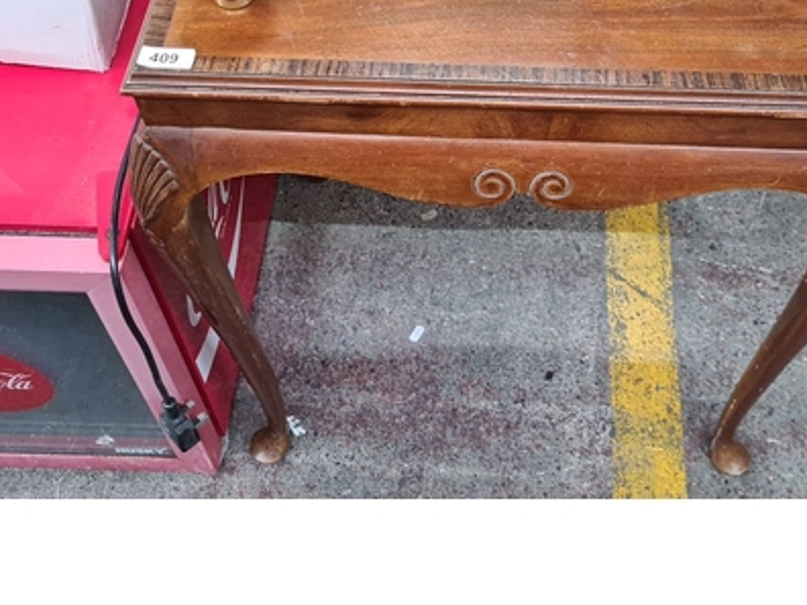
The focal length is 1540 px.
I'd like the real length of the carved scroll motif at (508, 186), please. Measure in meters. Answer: 0.08 m.
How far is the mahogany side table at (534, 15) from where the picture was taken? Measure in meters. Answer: 1.26 m.
